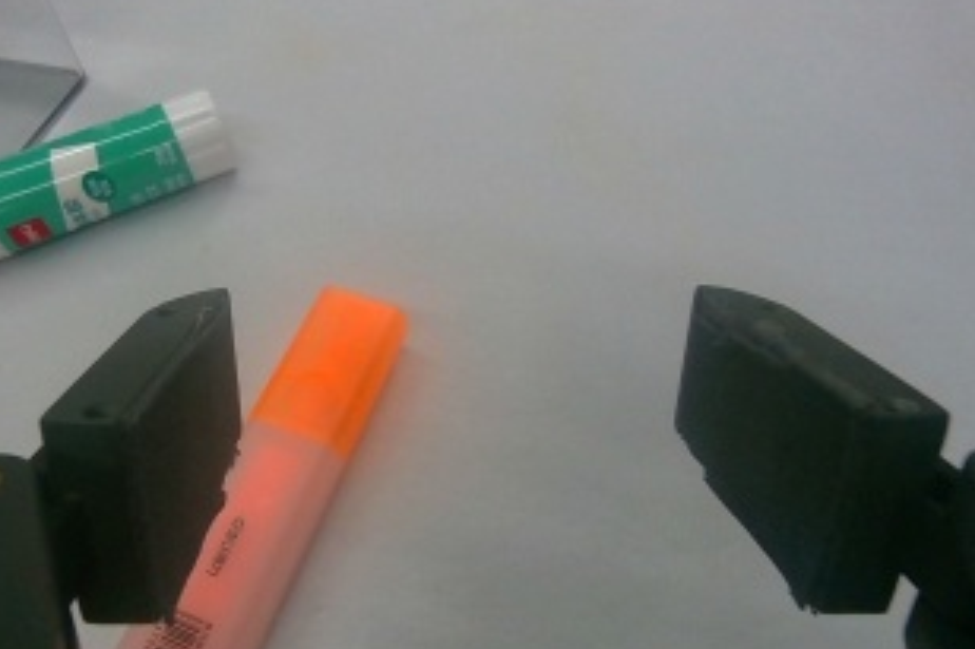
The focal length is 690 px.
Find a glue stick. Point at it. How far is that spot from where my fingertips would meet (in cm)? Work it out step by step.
Where the fingertips would meet: pixel (465, 378), depth ≈ 11.2 cm
Glue stick: pixel (49, 185), depth ≈ 18.9 cm
Forward = object depth − fingertip depth = 18.9 − 11.2 = 7.7 cm
Right of the fingertips ≈ -10.9 cm
Down from the fingertips ≈ -4.9 cm
Total distance = √(forward² + right² + down²) = √(7.7² + (-10.9)² + (-4.9)²) = 14.2 cm
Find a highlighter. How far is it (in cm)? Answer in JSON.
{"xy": [280, 482], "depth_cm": 14.4}
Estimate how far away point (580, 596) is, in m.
0.144
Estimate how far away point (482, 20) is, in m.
0.257
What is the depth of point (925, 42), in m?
0.236
